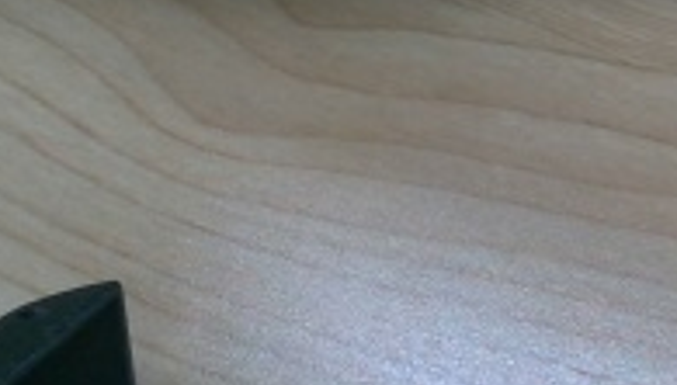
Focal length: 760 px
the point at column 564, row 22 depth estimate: 13cm
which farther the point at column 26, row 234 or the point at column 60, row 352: The point at column 26, row 234
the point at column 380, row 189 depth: 12cm
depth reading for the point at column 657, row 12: 13cm
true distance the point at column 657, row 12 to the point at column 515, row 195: 5cm
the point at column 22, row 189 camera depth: 13cm
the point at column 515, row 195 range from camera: 12cm
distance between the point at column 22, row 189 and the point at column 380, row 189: 6cm
